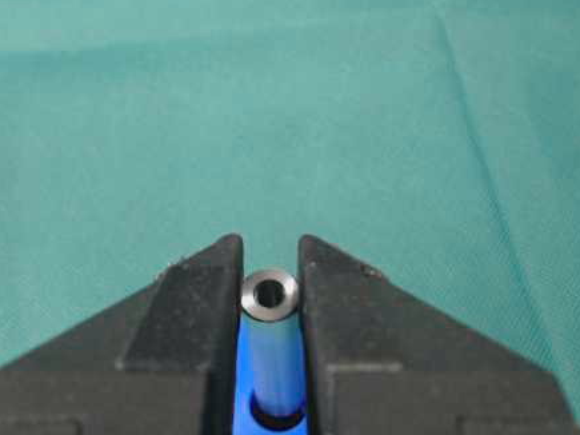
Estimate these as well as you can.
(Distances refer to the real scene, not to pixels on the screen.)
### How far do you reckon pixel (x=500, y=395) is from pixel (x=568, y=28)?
about 25.9 cm

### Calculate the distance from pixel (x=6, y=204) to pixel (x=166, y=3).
about 10.1 cm

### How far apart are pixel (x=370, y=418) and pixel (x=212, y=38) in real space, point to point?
about 24.9 cm

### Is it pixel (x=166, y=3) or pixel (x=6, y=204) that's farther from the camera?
pixel (x=166, y=3)

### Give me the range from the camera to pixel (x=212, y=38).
about 31.9 cm

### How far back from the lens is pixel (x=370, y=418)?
about 8.7 cm

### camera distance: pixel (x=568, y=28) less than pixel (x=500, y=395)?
no

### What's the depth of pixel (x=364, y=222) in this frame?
about 27.7 cm

